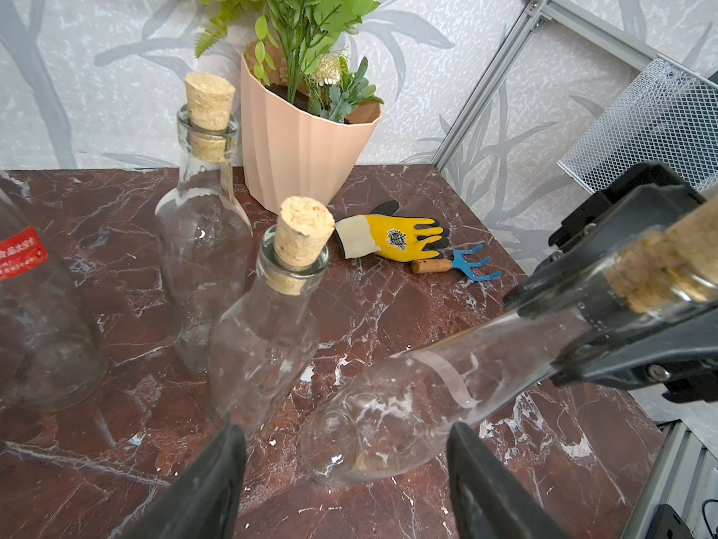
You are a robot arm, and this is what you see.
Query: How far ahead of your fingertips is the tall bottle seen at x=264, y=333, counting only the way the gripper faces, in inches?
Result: about 2.5 in
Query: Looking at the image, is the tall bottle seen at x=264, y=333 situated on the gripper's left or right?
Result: left
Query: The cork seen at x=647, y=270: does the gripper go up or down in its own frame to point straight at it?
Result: up
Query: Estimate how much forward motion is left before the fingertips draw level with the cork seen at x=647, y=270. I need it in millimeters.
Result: about 23 mm
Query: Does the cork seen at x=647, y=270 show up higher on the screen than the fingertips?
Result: yes
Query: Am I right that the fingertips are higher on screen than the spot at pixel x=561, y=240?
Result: no
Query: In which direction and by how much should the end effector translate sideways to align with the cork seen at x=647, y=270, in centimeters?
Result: right by 9.7 cm
